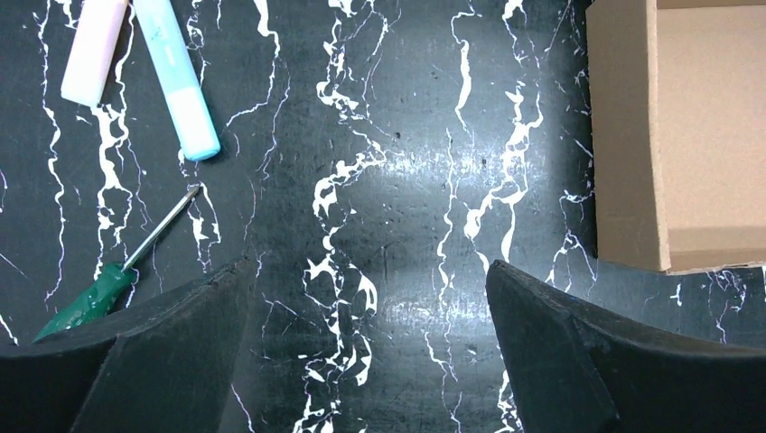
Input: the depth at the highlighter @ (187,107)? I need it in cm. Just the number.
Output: 25.3
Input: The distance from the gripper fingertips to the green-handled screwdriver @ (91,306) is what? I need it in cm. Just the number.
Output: 21.2
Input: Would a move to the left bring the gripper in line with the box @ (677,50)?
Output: no
